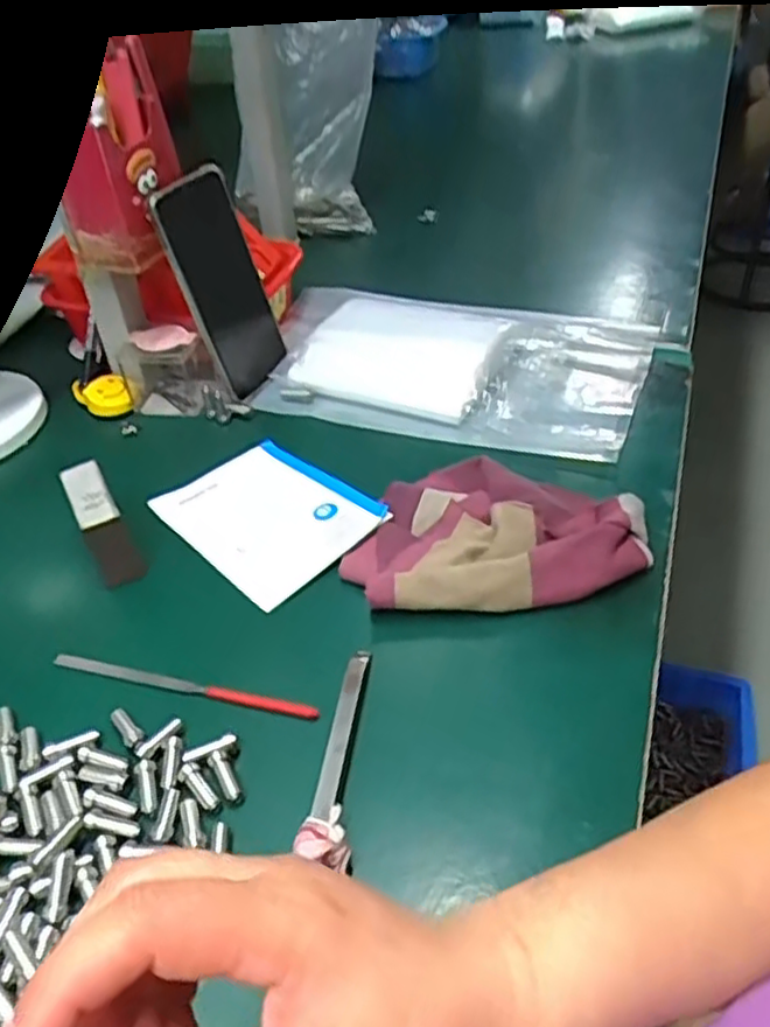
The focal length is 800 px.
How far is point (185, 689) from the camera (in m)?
0.429
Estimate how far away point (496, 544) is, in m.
0.465
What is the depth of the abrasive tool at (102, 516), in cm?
50.3
